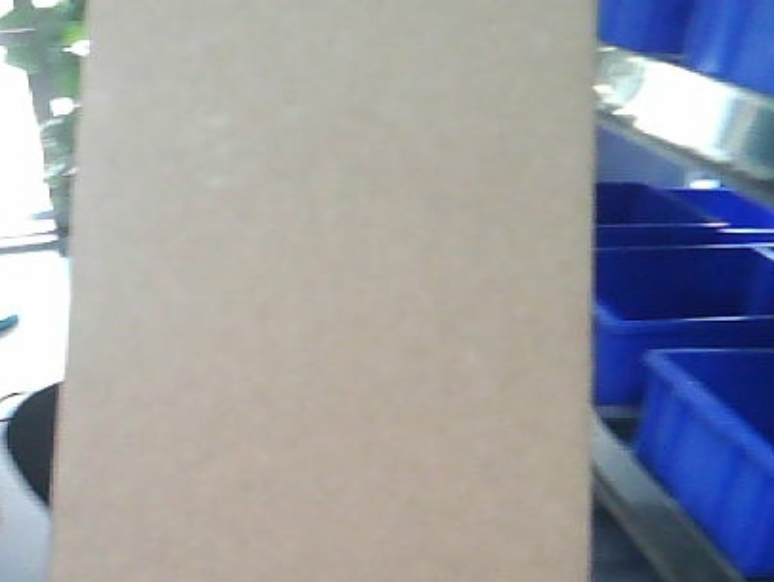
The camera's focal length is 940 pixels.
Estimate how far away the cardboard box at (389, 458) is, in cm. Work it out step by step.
Physical span ≈ 4.6 cm
Opposite edges: (58, 455), (588, 460)
Span in pixels = sqrt((588 - 58)^2 + (460 - 455)^2) = 530 px
Distance from the camera = focal length * physical span / span in pixels = 940 * 4.6 / 530 = 8.2 cm
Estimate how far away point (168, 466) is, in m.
0.082
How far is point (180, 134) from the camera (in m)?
0.085
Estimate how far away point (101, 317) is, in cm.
8.3
